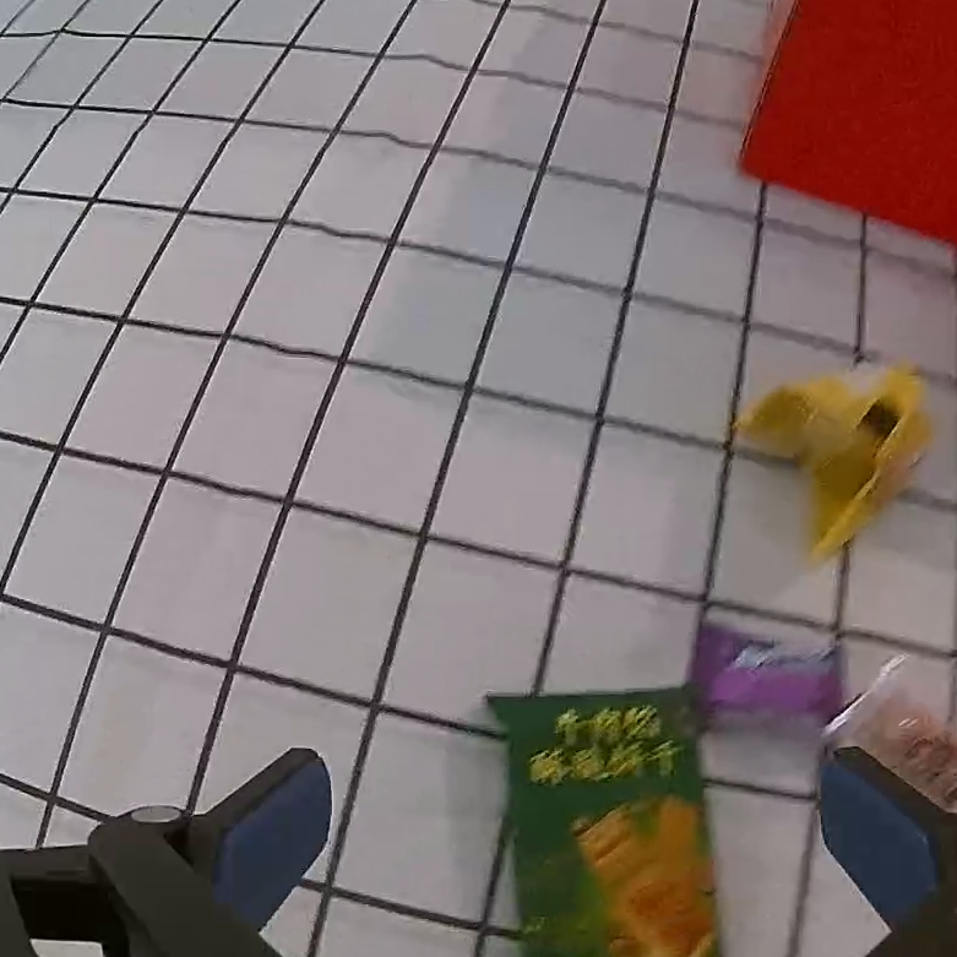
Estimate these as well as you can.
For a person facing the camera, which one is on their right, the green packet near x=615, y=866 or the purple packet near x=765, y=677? The green packet
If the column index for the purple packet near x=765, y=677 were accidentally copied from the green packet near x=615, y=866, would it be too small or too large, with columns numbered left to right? Too small
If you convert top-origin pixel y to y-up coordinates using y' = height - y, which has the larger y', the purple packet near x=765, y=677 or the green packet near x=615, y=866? The purple packet
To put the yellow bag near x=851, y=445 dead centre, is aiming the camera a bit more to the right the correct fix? Yes
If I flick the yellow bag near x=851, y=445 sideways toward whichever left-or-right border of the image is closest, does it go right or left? Right
